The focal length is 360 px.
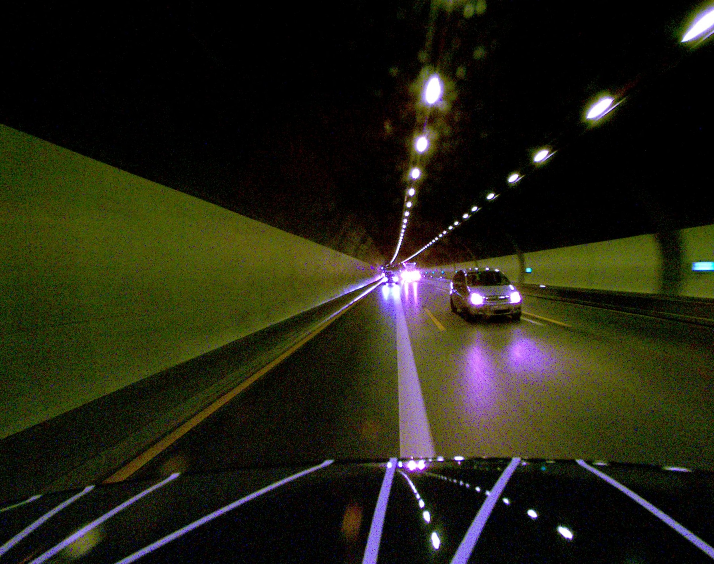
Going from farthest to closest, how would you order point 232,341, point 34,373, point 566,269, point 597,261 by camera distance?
point 566,269 → point 597,261 → point 232,341 → point 34,373

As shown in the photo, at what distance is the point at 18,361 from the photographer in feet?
13.5

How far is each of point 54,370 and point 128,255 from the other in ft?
6.19

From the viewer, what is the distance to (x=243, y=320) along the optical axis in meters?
9.34

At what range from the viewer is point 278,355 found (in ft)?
25.1

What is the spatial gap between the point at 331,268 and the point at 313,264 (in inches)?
193

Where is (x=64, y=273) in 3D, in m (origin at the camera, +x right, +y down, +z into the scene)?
(-3.46, -0.11, 4.77)

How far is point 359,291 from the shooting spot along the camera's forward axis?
3094 centimetres

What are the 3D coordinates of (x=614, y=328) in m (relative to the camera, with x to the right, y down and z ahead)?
(6.69, 1.20, 8.78)

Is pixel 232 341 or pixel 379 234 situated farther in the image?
pixel 379 234

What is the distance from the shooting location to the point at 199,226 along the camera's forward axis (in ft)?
24.9

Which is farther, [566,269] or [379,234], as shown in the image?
[379,234]

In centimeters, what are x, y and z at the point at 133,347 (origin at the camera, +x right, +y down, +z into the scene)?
(-320, 94, 567)

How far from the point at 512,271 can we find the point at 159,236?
37.8m

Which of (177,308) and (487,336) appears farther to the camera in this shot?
(487,336)

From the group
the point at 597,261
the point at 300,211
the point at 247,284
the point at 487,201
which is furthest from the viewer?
the point at 487,201

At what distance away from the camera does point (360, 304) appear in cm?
1895

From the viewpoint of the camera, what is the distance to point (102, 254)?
5.32 meters

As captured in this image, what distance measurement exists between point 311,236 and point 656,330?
12710mm

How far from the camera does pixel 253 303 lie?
33.6 feet

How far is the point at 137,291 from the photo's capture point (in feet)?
19.5

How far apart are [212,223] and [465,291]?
26.7 feet

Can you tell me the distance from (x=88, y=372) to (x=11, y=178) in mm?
2306
